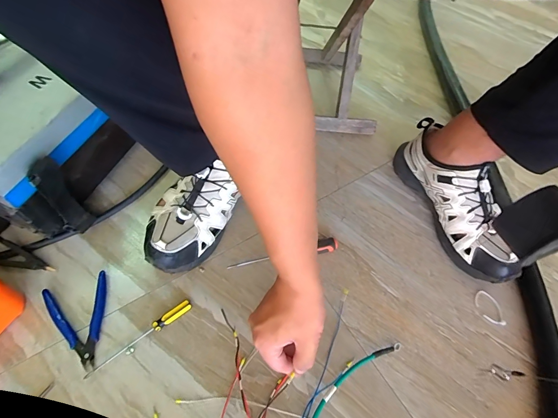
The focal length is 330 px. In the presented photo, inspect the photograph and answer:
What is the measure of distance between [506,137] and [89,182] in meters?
0.591

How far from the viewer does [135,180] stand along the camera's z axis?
1.831ft

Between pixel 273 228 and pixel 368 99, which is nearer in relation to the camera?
pixel 273 228

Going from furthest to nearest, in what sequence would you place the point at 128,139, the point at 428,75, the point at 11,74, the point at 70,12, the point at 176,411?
1. the point at 428,75
2. the point at 128,139
3. the point at 11,74
4. the point at 176,411
5. the point at 70,12

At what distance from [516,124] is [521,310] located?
27.7cm

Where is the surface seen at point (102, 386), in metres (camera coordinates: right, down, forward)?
(-0.215, 0.217, 0.401)

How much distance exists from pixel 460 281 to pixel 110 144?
588 millimetres

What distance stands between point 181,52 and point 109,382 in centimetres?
39.4

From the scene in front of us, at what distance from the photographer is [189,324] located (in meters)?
0.448

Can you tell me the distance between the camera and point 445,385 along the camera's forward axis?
16.99 inches

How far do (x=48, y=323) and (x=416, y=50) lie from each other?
0.969m

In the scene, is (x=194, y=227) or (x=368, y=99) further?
(x=368, y=99)

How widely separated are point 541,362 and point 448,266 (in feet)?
0.544

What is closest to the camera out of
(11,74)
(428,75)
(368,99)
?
(11,74)

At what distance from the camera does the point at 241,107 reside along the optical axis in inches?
9.17

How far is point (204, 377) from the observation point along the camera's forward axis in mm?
417

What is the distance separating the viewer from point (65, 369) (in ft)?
1.348

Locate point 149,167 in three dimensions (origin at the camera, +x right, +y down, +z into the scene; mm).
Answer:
(-226, -72, 573)

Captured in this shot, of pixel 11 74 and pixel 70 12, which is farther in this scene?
pixel 11 74

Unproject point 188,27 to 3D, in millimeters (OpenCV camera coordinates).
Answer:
(-56, -111, 202)

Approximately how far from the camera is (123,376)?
408 millimetres

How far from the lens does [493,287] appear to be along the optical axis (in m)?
0.507

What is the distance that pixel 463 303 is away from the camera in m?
0.496
